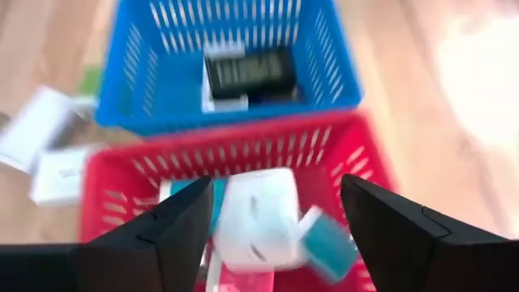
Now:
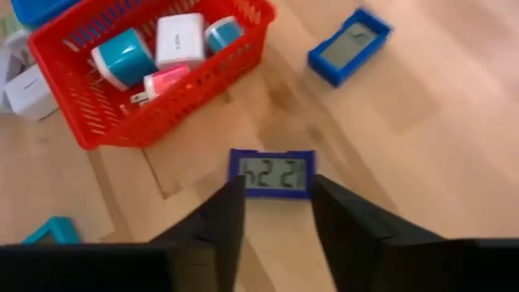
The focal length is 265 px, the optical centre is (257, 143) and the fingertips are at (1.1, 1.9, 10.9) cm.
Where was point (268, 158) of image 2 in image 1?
out of view
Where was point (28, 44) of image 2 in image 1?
[87, 161]
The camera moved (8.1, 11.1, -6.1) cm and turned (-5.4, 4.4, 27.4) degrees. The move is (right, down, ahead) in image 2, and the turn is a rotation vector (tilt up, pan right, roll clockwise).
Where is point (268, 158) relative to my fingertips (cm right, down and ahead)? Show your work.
In image 1: out of view, so can't triangulate
Depth by eye ≈ 18.7 cm
Right of the camera = (x − centre x) × depth ÷ focal length = (268 − 257) × 18.7 ÷ 265 = 0.8 cm
Down from the camera = (y − centre y) × depth ÷ focal length = (158 − 143) × 18.7 ÷ 265 = 1.1 cm
From the fingertips = (right, down, depth) − fingertips = (0.8, 1.1, 18.7) − (1.1, 1.9, 10.9) = (-0.3, -0.8, 7.8) cm
Would closing now pinch that exact spot? no
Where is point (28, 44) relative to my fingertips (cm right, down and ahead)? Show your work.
In image 1: (87, 161)
Lens distortion: small
Corrected for the turn = (87, 161) rotated by (5.4, -4.4, -27.4) degrees = (84, 221)
Parallax in y = 221 − 44 = 177 px
Pixels from centre = 221 − 143 = 78 px
Depth = (focal length × move down − pixels from centre × move ahead) ÷ parallax = (265 × 11.1 − 78 × (-6.1)) ÷ 177 = (2941.5 − (-475.8)) ÷ 177 = 3417.3 ÷ 177 = 19.3 cm
Right of the camera ≈ -16.9 cm
Down from the camera ≈ -7.3 cm
From the fingertips = (right, down, depth) − fingertips = (-16.9, -7.3, 19.3) − (1.1, 1.9, 10.9) = (-18.0, -9.2, 8.4) cm
Would closing now pinch that exact spot? no
